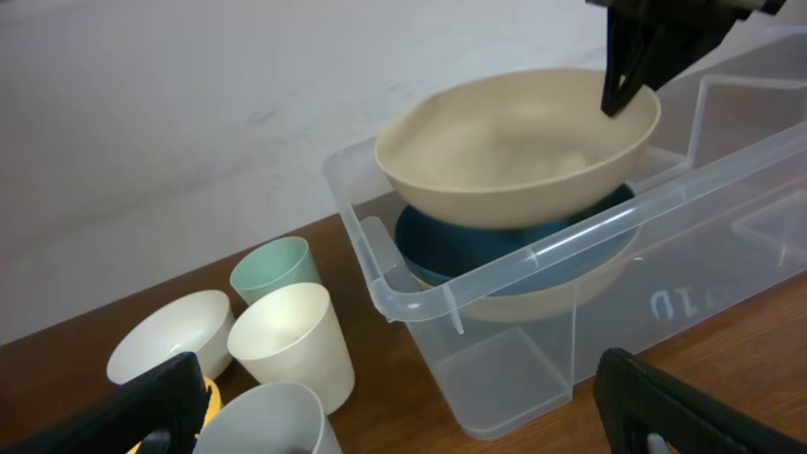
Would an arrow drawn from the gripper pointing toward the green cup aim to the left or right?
Left
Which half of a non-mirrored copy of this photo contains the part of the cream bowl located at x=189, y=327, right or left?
Left
